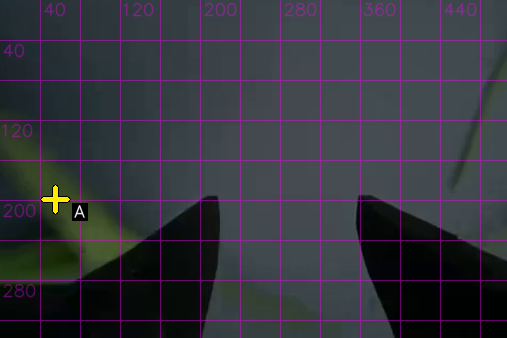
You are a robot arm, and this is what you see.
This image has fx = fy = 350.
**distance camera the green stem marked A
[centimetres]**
Roughly 14.3 centimetres

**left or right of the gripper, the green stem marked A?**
Left

